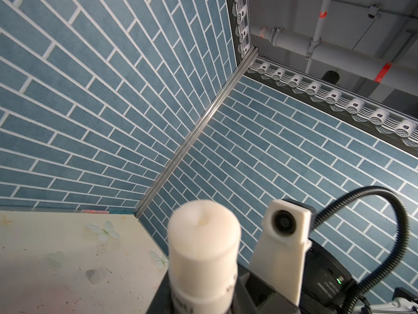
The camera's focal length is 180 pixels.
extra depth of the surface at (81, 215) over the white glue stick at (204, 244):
51 cm
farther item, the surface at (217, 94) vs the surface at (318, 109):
The surface at (217, 94)
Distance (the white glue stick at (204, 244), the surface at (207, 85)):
79 cm
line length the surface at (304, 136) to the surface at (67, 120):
79 cm
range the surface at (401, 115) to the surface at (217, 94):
67 cm
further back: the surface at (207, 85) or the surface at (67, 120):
The surface at (207, 85)
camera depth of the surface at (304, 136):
73 cm
